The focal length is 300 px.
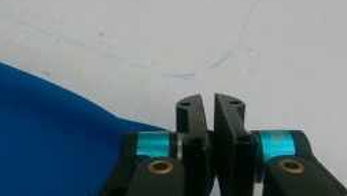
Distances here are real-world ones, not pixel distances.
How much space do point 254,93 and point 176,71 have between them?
43 mm

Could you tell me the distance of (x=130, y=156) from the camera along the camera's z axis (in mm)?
85

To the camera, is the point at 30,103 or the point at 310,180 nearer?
the point at 310,180

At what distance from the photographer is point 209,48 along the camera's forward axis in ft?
0.566

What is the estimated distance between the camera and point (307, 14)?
18.7 cm

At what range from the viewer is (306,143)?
8.4cm

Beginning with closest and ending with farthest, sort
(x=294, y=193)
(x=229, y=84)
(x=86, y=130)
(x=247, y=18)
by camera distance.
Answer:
1. (x=294, y=193)
2. (x=86, y=130)
3. (x=229, y=84)
4. (x=247, y=18)

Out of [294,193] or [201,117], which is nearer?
[294,193]

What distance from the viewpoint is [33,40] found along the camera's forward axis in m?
0.180

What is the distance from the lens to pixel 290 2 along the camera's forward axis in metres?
0.194

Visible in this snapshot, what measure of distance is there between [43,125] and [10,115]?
0.70 inches

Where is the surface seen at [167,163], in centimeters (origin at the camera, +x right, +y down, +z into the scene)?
(-0.1, 1.7, 7.4)

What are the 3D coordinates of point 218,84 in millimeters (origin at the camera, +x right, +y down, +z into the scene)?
(24, -7, 157)

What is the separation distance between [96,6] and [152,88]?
77 mm

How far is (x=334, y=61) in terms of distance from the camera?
0.164 m

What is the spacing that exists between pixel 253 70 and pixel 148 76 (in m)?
0.056

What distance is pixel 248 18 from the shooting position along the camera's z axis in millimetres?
186

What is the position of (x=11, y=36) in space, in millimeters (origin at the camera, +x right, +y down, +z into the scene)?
(-97, -37, 183)

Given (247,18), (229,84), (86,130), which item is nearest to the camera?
(86,130)

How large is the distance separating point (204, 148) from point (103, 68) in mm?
100

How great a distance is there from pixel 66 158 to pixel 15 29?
0.328 ft

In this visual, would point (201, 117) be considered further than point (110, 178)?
Yes

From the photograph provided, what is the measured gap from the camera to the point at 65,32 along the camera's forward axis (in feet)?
0.602
